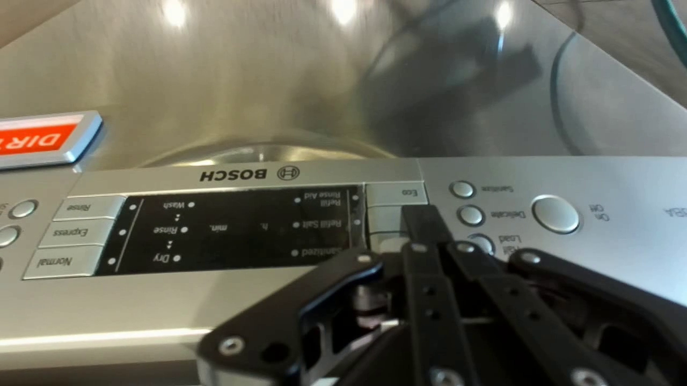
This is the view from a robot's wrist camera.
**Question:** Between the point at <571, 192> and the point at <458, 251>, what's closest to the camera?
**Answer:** the point at <458, 251>

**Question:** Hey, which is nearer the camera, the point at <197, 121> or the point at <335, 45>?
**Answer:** the point at <197, 121>

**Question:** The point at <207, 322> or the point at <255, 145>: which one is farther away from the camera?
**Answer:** the point at <255, 145>

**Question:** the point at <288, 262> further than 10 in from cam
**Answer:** no

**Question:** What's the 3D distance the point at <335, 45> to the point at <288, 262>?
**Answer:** 11.6 in

